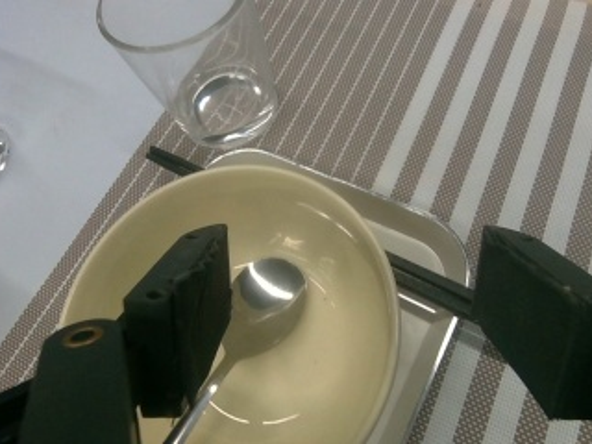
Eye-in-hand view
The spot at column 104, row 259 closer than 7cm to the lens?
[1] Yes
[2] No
[2]
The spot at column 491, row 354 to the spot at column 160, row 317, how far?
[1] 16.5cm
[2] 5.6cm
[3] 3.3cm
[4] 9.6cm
[1]
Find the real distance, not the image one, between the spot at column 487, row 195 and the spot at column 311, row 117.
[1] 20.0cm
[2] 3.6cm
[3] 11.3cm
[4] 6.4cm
[3]
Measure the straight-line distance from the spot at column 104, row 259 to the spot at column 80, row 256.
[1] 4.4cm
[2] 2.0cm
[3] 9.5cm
[3]
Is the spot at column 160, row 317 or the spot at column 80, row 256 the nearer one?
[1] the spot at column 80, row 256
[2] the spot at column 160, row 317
[2]
